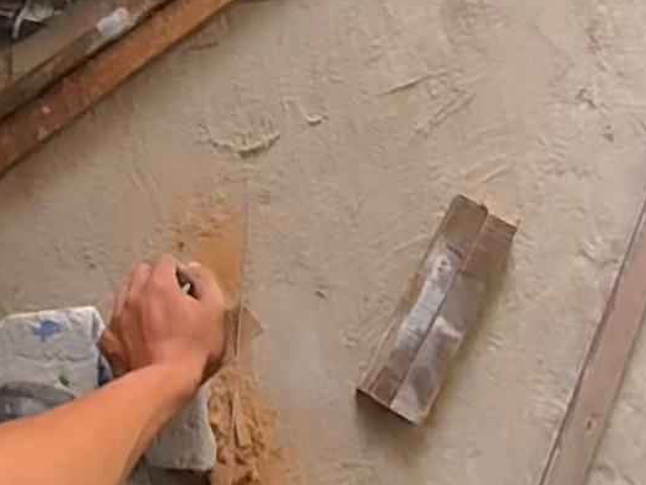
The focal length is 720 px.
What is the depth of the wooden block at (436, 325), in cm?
67.0
